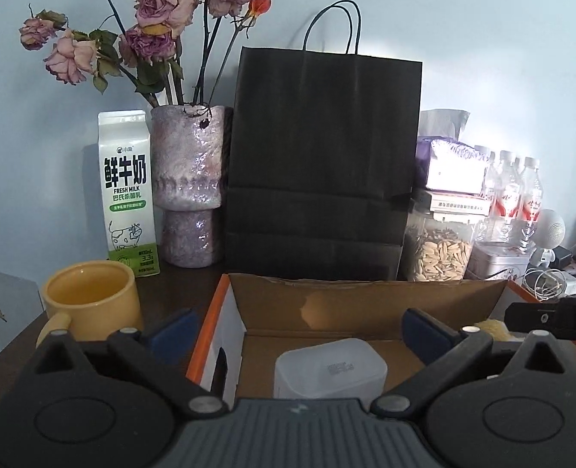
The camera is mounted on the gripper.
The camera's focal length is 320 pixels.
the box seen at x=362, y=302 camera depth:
32 cm
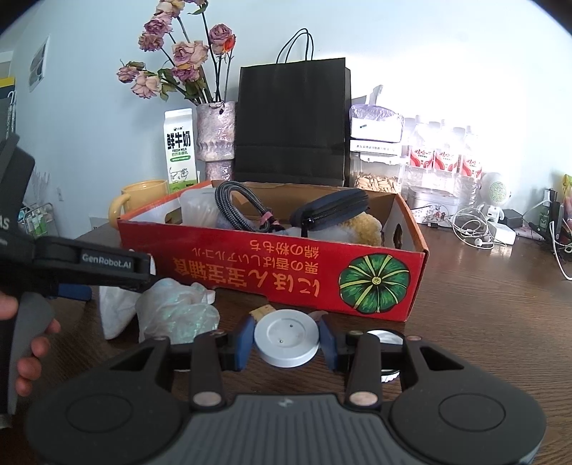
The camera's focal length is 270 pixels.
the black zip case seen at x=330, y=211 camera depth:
24 cm
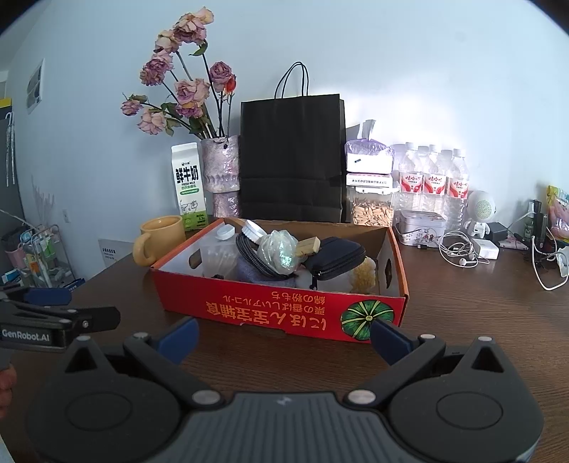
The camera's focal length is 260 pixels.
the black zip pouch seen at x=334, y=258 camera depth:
30 cm
